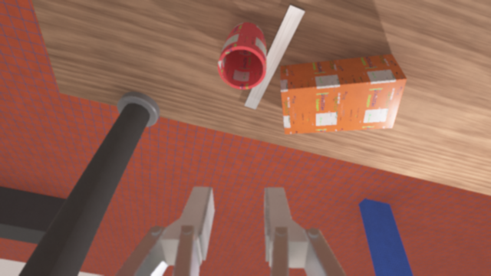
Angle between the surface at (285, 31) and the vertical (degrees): 90°
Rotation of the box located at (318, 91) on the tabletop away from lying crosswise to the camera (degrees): 10°
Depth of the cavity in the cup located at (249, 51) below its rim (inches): 3.8 inches
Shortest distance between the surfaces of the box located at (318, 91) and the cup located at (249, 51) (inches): 1.7 inches
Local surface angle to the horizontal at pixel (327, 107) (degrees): 0°
